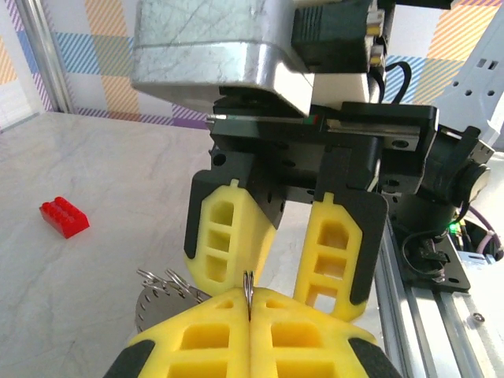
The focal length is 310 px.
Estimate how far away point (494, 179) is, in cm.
54.0
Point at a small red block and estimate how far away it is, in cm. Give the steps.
Position in the image: (58, 213)
Edge pixels: (54, 228), (73, 206)
Size in the image = √((73 - 54)² + (228 - 206)²) = 29 px
Actual size ≈ 3.5 cm
Distance = focal length × actual size / size in the image = 310 × 3.5 / 29 = 37.4 cm
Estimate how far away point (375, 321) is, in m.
0.304
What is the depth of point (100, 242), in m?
0.382
